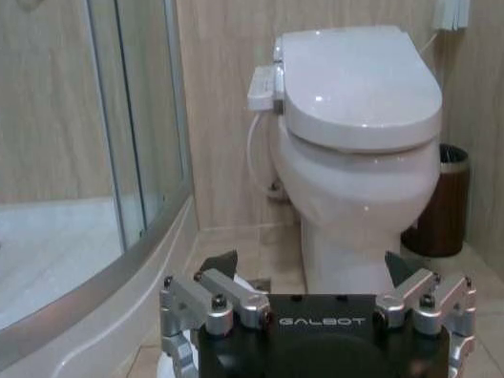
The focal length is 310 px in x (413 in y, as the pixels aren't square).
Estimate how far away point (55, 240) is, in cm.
114.2
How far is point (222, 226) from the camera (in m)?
1.366
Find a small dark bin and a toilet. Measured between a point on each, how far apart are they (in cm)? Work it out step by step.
Small dark bin: pixel (438, 236), depth ~ 110.2 cm
Toilet: pixel (355, 121), depth ~ 59.5 cm
Gap across the image ~ 47.0 cm
Depth gap = 110.2 - 59.5 = 50.7 cm
Distance = sqrt(gap across the image**2 + depth gap**2) = sqrt(47.0**2 + 50.7**2) = 69.1 cm
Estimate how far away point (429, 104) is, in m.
0.643
